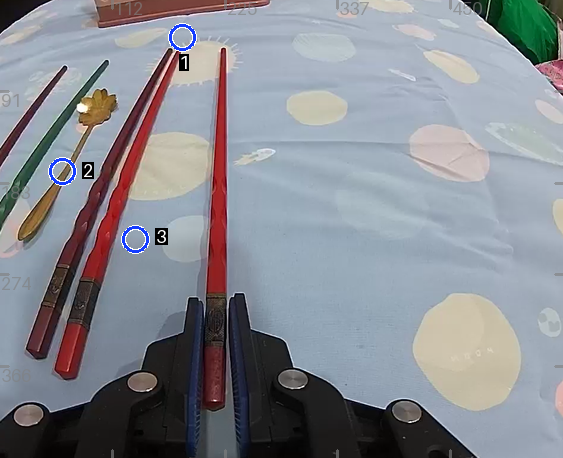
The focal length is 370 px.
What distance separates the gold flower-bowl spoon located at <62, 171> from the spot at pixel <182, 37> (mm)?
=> Roughly 167 millimetres.
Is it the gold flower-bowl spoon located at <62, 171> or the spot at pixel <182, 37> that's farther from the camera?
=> The spot at pixel <182, 37> lies farther out.
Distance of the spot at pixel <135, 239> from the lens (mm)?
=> 148 millimetres, roughly.
